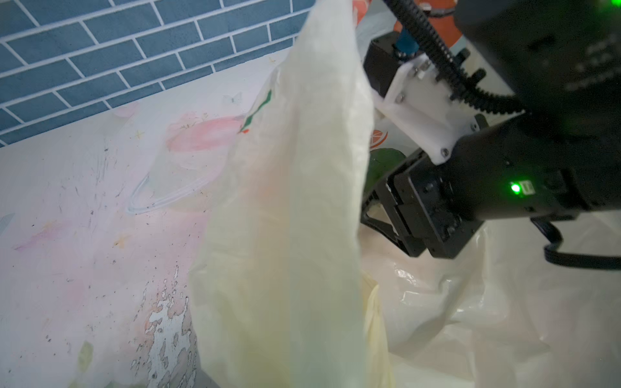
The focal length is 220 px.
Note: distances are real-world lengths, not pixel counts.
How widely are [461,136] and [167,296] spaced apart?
0.34m

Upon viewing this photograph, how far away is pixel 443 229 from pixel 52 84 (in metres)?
0.68

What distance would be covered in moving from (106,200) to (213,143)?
191 millimetres

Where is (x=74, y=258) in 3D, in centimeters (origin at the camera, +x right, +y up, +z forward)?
(-32.8, -6.5, 31.1)

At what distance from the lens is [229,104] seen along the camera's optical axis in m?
0.45

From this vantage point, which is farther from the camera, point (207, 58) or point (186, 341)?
point (207, 58)

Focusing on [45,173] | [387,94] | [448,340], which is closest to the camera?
[387,94]

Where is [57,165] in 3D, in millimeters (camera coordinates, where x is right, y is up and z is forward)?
(-458, 78, 404)

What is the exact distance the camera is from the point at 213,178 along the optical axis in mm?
362

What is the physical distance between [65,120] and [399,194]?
0.68 m

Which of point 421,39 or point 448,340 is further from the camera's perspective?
point 448,340

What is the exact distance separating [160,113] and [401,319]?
21.56 inches

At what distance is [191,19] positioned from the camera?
45.2cm

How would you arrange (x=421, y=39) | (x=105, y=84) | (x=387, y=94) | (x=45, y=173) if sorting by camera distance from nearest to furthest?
(x=421, y=39) → (x=387, y=94) → (x=45, y=173) → (x=105, y=84)

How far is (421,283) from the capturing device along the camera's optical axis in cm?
25.1

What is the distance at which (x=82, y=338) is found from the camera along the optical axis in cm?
26.0

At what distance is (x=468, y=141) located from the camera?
13.3cm

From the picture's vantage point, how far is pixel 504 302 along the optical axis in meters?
0.24

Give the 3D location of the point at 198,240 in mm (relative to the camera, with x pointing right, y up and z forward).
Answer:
(-150, -42, 311)

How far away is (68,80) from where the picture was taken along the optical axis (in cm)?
42.8

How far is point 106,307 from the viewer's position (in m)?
0.28

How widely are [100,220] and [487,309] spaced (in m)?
0.54
